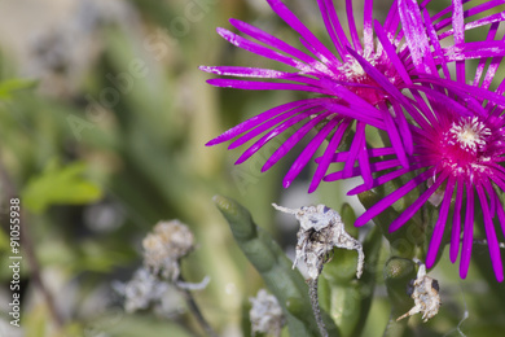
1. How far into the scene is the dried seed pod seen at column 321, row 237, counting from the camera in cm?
15.3
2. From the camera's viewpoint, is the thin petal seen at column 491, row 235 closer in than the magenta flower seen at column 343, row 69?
Yes
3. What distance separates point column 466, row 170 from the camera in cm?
15.9
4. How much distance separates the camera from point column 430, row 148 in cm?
16.1
